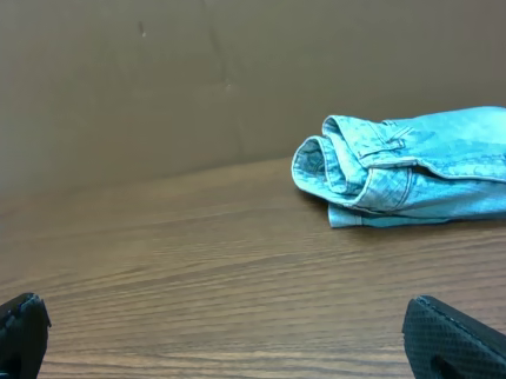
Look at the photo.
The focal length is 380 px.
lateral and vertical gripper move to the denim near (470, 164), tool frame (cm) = 23.9 to the right / 7.3 down
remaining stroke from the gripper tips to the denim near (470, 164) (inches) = 10.7
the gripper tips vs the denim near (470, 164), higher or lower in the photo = lower
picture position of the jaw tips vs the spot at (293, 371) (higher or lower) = higher
